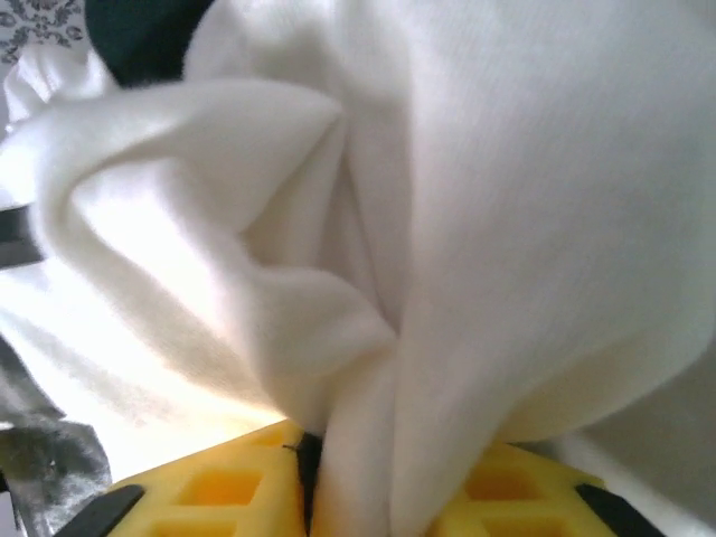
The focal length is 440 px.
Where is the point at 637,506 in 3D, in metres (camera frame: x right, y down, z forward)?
(0.056, 0.046, 0.087)

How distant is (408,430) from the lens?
65 mm

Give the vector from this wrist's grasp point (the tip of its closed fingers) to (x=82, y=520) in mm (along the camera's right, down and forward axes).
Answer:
(-36, -3, -37)

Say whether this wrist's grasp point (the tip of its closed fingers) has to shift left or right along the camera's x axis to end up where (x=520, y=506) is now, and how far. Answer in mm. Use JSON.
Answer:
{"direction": "right", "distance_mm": 21}

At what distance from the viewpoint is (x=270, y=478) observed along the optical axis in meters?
0.07

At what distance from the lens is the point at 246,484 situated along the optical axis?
2.73 inches

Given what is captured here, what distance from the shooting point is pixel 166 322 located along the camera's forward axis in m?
0.08

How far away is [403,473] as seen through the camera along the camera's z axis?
2.54 inches

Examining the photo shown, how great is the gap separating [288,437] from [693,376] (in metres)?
0.07

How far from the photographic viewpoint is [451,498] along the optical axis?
61 millimetres

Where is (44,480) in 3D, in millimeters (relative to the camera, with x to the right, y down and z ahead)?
(-162, 107, 224)

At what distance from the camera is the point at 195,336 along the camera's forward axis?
83 millimetres

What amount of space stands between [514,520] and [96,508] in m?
0.06

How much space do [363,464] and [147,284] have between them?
0.05m

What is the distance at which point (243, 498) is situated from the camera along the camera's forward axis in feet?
0.23

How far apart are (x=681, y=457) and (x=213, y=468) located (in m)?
0.08

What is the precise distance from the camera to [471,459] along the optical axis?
0.224ft

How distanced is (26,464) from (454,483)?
0.26 m

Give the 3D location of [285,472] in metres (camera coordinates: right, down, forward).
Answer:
(-0.011, 0.031, 0.068)
